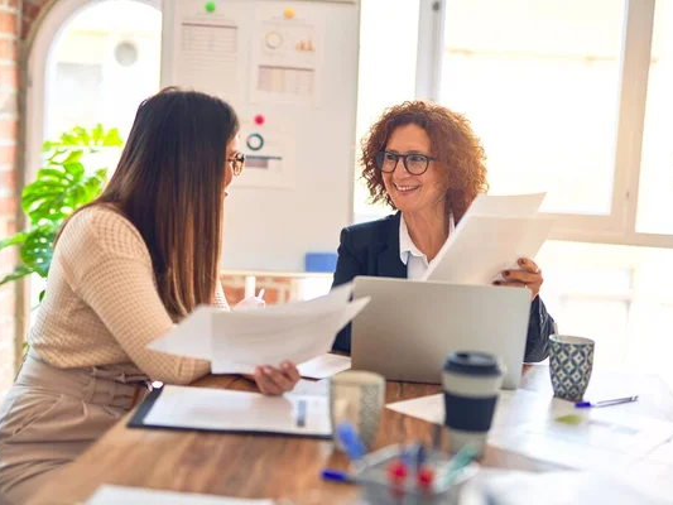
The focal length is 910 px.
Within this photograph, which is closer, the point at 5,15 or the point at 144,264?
the point at 144,264

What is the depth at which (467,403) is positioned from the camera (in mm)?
1231

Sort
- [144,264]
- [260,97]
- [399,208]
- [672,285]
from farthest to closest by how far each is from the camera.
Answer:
[672,285]
[260,97]
[399,208]
[144,264]

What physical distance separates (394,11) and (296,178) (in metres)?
0.81

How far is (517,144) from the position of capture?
3.29 metres

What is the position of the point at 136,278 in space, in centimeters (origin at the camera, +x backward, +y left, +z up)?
(-157, 34, -4)

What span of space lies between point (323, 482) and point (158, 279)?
2.35ft

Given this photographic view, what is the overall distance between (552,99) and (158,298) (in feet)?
6.83

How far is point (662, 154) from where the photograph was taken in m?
3.19

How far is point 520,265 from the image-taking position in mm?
1848

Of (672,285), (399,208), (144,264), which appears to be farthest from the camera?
(672,285)

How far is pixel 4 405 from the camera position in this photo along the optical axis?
1.64 m

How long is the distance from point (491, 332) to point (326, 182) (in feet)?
5.14

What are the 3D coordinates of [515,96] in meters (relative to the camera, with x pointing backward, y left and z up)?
(-3.26, -0.64, 0.56)

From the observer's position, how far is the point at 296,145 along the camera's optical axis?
3.07 m

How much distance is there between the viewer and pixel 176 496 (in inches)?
41.7

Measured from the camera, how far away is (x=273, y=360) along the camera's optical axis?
4.91 ft

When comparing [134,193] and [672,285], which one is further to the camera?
[672,285]

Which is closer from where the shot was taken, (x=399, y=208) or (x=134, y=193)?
(x=134, y=193)

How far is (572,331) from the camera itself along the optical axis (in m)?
3.64

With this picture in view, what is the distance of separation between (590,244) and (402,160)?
1.49 m

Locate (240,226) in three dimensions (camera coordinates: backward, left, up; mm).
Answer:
(-3111, 329, 89)

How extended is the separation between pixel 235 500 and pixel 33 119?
2.55 m
